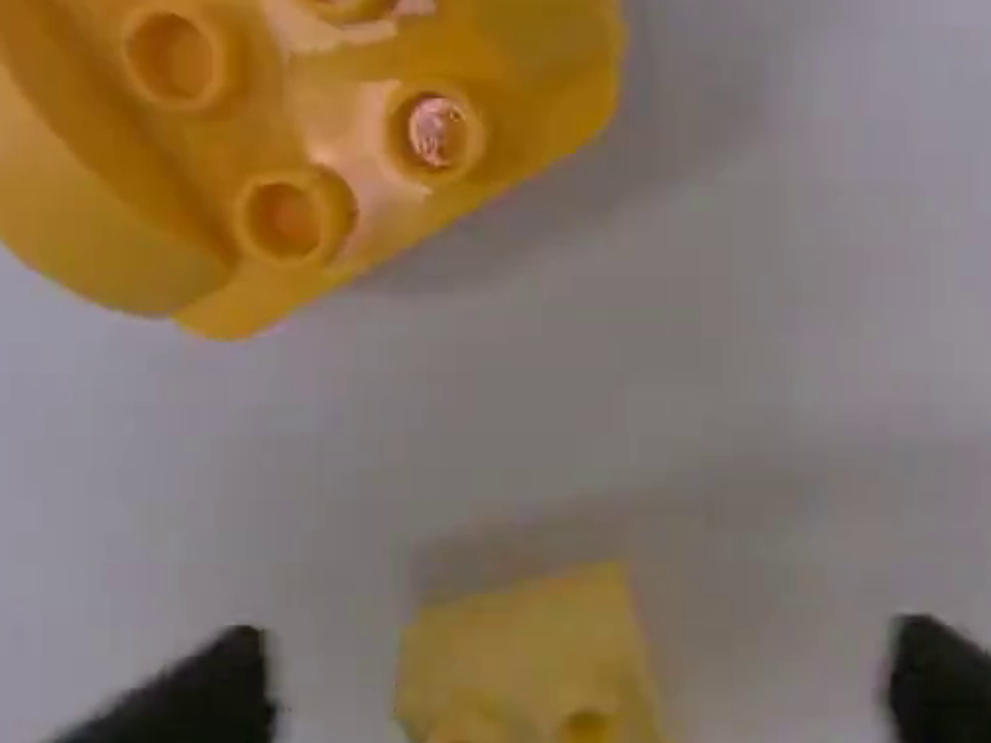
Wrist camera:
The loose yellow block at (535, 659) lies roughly 0.6 cm from the fingertips.
